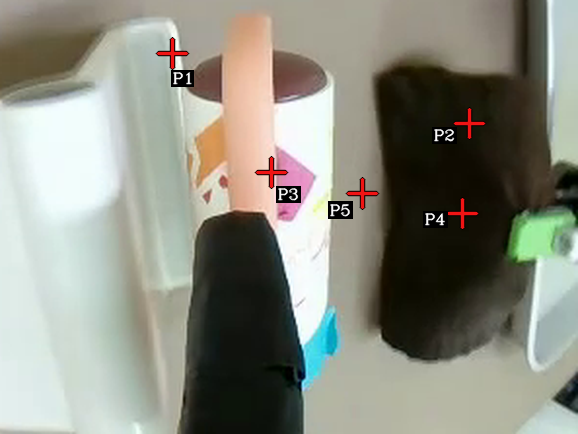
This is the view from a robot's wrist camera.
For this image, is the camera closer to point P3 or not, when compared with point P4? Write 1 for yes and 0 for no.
1

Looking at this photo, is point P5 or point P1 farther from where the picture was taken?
point P5

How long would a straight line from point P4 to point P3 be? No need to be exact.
~22 centimetres

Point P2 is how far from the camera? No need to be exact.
~35 centimetres

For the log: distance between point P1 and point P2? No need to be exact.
~17 centimetres

